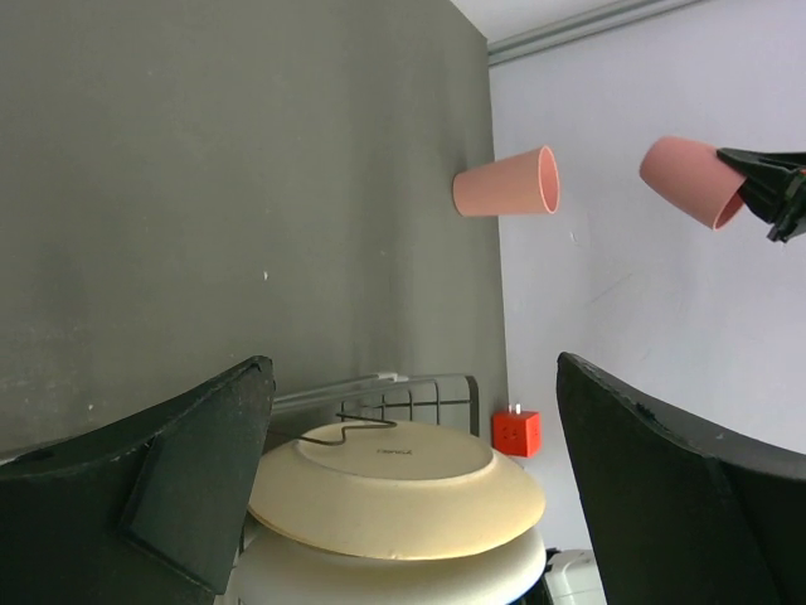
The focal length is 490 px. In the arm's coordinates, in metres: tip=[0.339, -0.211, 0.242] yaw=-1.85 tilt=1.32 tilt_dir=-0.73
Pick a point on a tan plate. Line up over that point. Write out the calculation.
Tan plate: pixel (412, 490)
Spot straight below the gripper: (63, 378)
Error right in the picture ~ 0.115 m
Error up in the picture ~ -0.060 m
Picture right, in the arm's axes = (cos(yaw), sin(yaw)) = (cos(-1.85), sin(-1.85)) = (-0.276, -0.961)
Picture up, in the arm's axes = (-sin(yaw), cos(yaw)) = (0.961, -0.276)
Move = error right * picture right + error up * picture up = 0.115 * (-0.276, -0.961) + (-0.060) * (0.961, -0.276) = (-0.089, -0.094) m
New position = tip + move = (0.339, -0.211) + (-0.089, -0.094) = (0.250, -0.305) m
Length of the move = sqrt((-0.089)**2 + (-0.094)**2) = 0.129 m
Lined up before moving (within 0.02 m)? 0.129 >= 0.02, so no
